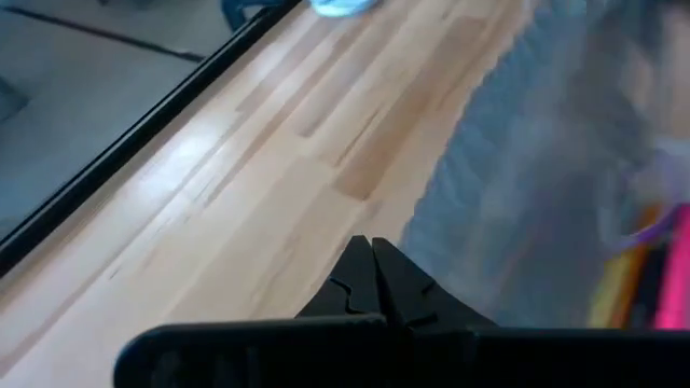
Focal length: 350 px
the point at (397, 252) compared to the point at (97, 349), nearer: point at (397, 252)
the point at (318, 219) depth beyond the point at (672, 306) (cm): 9.4
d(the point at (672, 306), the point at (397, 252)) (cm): 21.6
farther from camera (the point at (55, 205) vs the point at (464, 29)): point at (464, 29)
